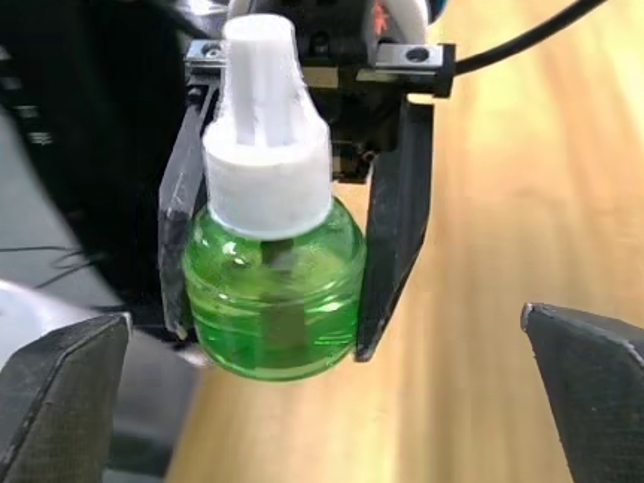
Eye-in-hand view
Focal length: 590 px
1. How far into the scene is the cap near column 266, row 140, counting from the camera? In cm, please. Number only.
10.5
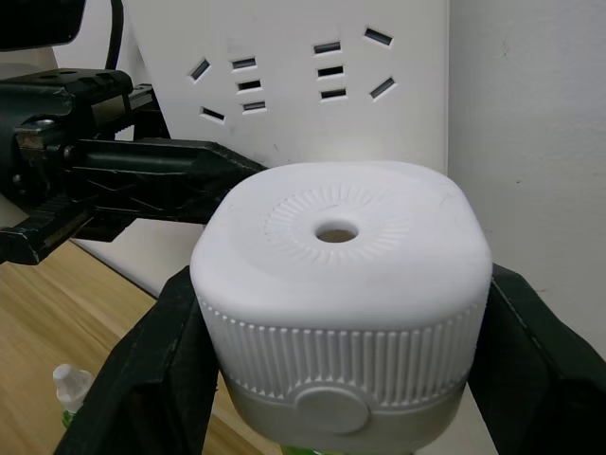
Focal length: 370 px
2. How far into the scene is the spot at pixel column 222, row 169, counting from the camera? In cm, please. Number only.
10.6
